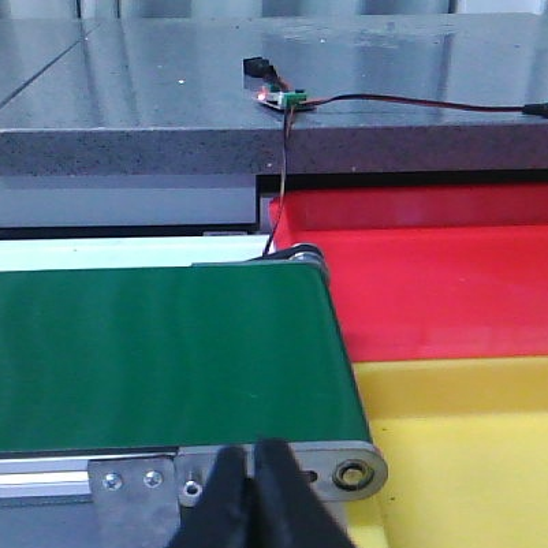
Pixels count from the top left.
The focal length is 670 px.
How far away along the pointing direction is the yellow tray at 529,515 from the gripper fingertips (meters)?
0.164

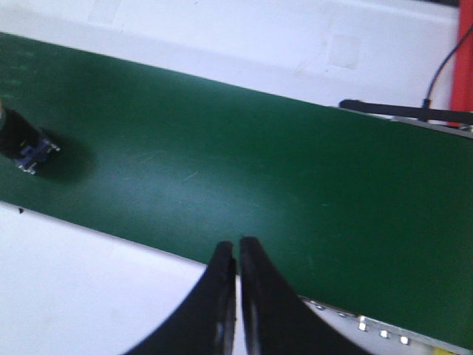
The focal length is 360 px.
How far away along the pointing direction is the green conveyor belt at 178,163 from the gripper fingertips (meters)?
0.176

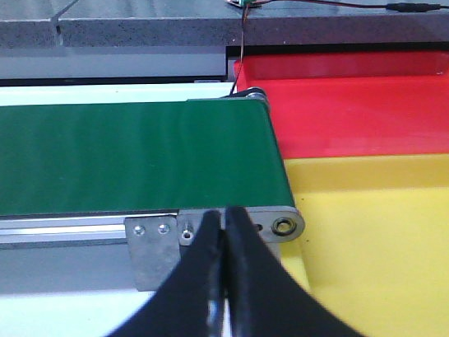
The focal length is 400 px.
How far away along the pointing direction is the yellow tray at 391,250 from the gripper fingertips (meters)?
0.167

